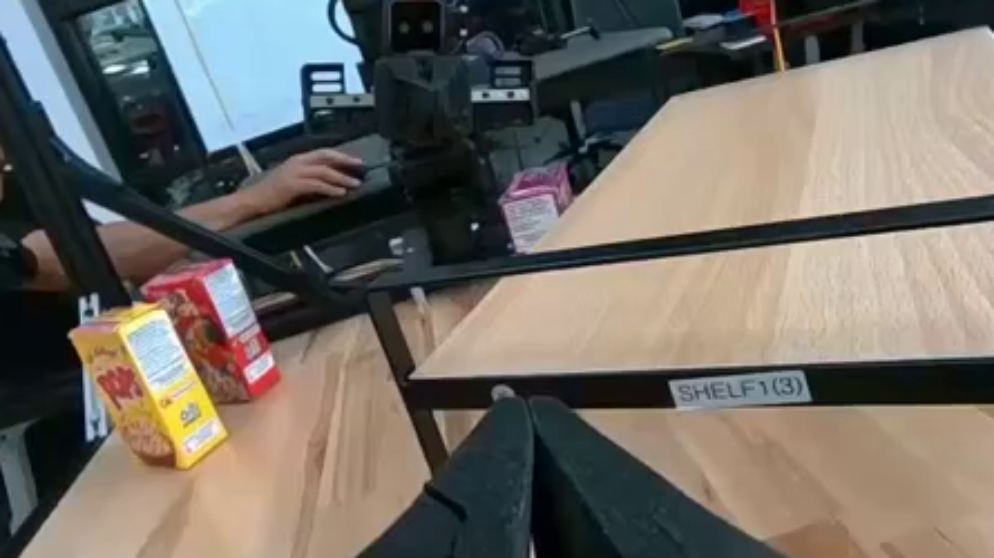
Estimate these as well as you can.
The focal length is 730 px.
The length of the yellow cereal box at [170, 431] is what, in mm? about 131 mm
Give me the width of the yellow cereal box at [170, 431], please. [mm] about 79 mm
